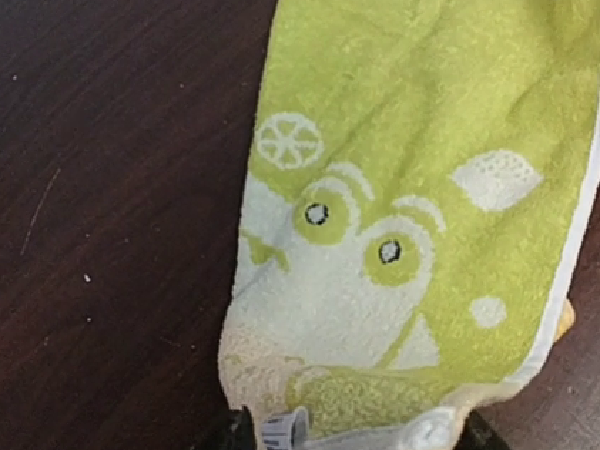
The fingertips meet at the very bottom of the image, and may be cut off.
- wrist-cam gripper alignment to the towel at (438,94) (centimetres; use signs: + is left and down): -4.0, -3.6
- the towel depth (centimetres): 21.9
